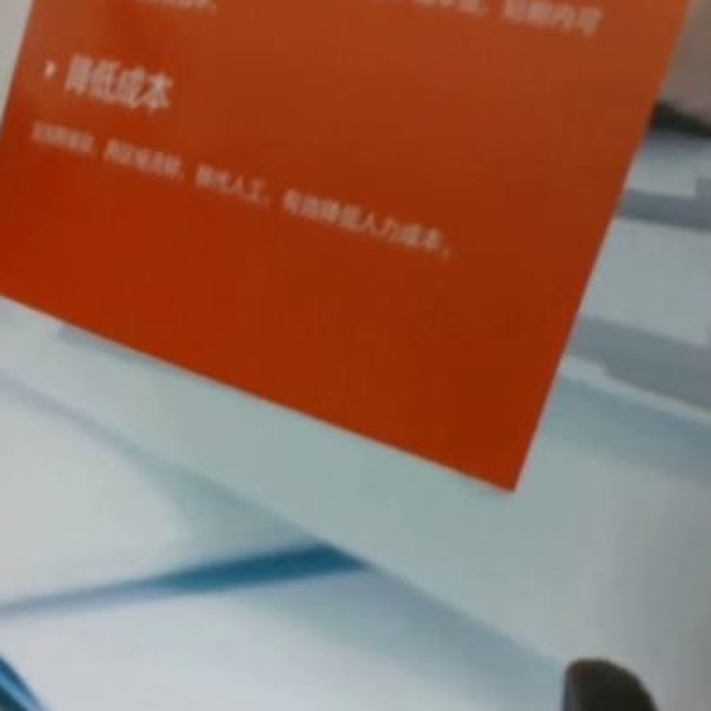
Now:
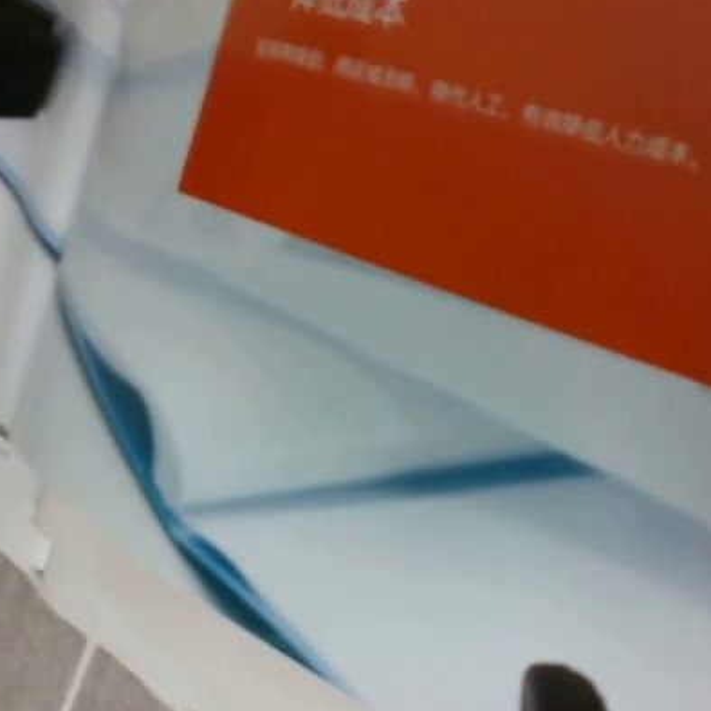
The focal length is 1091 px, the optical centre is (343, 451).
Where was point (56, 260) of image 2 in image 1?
out of view
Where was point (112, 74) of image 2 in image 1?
out of view
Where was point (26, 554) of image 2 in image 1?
out of view
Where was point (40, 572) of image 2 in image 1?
out of view
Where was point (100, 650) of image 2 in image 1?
out of view
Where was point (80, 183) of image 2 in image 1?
out of view
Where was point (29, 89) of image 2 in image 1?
out of view
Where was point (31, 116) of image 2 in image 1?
out of view
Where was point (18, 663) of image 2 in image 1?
out of view
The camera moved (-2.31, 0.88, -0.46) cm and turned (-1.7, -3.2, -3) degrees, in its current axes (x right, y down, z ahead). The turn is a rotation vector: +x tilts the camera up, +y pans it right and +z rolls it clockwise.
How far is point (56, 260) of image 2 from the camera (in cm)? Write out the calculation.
Same point in image 1: out of view, so can't triangulate
Depth by eye ≈ 25.0 cm
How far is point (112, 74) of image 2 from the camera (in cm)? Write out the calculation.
Same point in image 1: out of view, so can't triangulate
Depth by eye ≈ 23.9 cm
